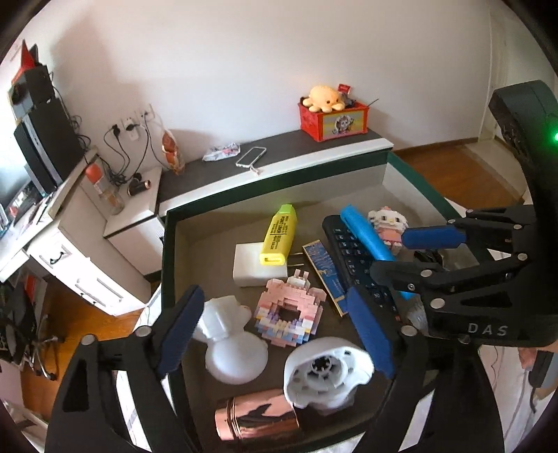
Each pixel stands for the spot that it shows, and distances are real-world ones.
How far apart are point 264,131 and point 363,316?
1134mm

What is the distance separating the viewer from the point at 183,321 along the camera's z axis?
83 millimetres

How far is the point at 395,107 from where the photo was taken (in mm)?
1158

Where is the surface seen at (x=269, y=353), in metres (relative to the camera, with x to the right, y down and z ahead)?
(-0.003, 0.094, 0.143)

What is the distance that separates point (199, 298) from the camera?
0.10m

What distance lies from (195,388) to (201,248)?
14.9 centimetres

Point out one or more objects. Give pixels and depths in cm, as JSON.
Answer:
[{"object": "green-rimmed box", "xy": [167, 251], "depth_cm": 17.9}]

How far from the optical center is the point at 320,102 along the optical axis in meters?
0.85

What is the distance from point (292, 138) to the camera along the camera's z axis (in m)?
1.03

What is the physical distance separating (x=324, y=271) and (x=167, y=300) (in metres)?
0.13

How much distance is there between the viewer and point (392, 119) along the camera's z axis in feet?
4.03

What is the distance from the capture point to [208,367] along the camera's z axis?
0.397ft

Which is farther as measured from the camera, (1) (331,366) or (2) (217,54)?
(2) (217,54)

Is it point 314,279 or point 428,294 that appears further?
point 314,279

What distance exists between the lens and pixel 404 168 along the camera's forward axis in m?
0.21

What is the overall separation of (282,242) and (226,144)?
1019mm

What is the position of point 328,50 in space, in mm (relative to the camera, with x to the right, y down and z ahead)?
(290, -938, 810)

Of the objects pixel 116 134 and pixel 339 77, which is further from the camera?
pixel 339 77
